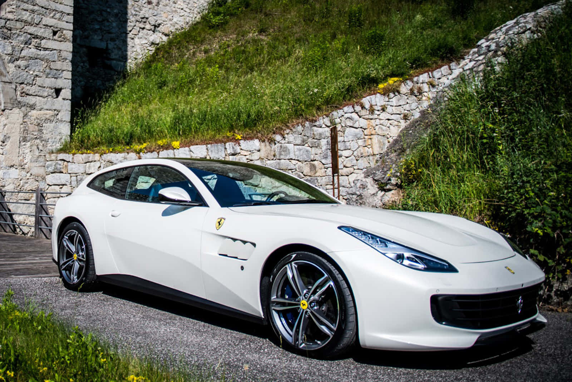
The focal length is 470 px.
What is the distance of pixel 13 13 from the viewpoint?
11.9 metres

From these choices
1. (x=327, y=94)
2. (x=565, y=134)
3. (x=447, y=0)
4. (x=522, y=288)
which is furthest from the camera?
(x=447, y=0)

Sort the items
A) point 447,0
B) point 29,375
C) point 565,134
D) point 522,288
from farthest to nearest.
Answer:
point 447,0, point 565,134, point 522,288, point 29,375

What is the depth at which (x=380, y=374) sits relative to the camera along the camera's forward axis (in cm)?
270

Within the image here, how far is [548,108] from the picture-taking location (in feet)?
21.0

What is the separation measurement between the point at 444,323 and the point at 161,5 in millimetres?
20091

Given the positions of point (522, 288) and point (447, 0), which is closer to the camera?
point (522, 288)

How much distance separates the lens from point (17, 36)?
12039 millimetres

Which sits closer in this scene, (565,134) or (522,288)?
(522,288)

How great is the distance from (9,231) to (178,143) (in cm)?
513

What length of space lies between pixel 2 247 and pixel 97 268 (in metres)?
5.30

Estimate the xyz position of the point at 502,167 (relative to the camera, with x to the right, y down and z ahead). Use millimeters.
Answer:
(2566, -280, 5574)

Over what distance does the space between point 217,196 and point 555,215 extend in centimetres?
296

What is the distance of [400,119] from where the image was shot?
10.9 m

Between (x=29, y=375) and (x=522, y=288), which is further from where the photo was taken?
(x=522, y=288)

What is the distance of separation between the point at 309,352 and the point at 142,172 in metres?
2.43

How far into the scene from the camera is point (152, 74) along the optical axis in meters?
17.2

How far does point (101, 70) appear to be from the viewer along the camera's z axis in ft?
56.7

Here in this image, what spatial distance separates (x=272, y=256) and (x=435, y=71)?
32.2ft

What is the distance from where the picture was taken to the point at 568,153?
15.7 feet

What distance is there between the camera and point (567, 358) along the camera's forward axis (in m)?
2.94

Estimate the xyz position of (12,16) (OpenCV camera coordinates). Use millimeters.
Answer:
(-6948, -4420, 11938)

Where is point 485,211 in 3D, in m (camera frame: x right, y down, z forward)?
(2.20, 0.22, 5.19)
